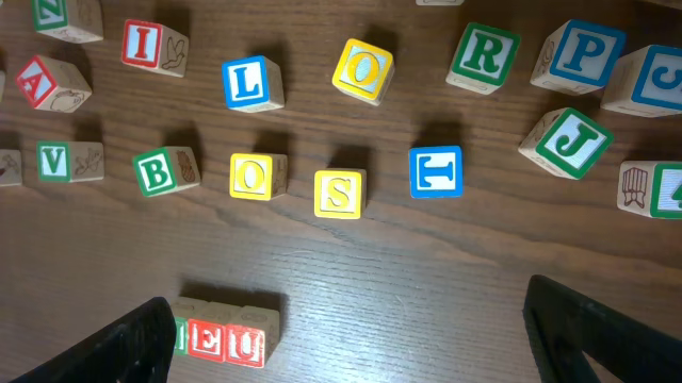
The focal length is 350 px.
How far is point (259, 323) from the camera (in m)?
0.251
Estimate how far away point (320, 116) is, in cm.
24.7
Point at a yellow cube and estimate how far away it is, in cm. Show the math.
Pixel: (339, 182)
Edges: (314, 194), (364, 194)
Size in the image = 364 - 314 = 50 px
Actual size ~ 3.2 cm
Distance = focal length * actual size / size in the image = 350 * 3.2 / 50 = 22.4 cm
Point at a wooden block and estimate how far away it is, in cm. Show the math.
Pixel: (567, 143)
Edges: (537, 123), (594, 162)
Size in the image = sqrt((594 - 537)**2 + (162 - 123)**2) = 69 px
Actual size ~ 3.8 cm
Distance = focal length * actual size / size in the image = 350 * 3.8 / 69 = 19.3 cm
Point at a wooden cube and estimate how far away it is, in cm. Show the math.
Pixel: (50, 81)
Edges: (31, 103), (74, 66)
Size in the image = sqrt((74 - 31)**2 + (103 - 66)**2) = 57 px
Actual size ~ 4.2 cm
Distance = focal length * actual size / size in the image = 350 * 4.2 / 57 = 25.8 cm
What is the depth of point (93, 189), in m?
0.292
